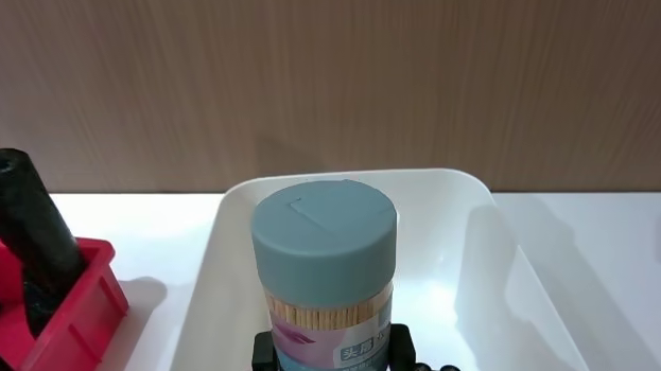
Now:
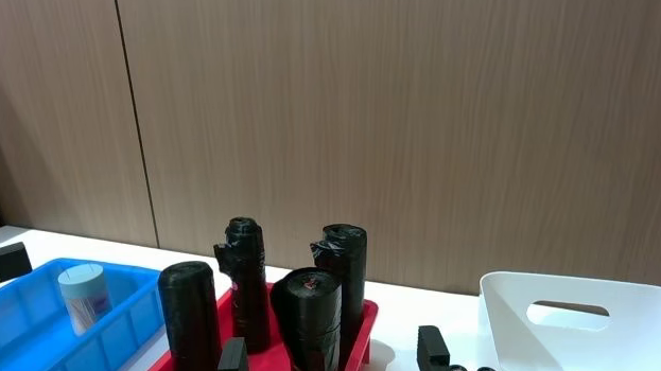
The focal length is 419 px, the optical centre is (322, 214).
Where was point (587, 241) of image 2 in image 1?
[395, 111]
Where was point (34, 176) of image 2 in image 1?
out of view
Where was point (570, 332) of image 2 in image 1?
hidden
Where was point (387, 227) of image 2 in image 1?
[159, 125]
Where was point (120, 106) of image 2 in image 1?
out of view
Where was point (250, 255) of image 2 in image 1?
out of view
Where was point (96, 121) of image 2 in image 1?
out of view
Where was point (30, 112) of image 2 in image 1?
out of view
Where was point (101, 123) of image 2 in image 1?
out of view
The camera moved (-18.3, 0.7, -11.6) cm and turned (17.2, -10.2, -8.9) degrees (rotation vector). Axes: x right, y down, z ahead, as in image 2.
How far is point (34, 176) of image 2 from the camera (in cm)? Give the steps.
Match in image 1: out of view, so can't triangulate
Estimated depth ~ 80.1 cm
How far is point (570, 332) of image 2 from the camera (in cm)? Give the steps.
Match in image 1: hidden, so can't triangulate
Estimated depth ~ 43.0 cm
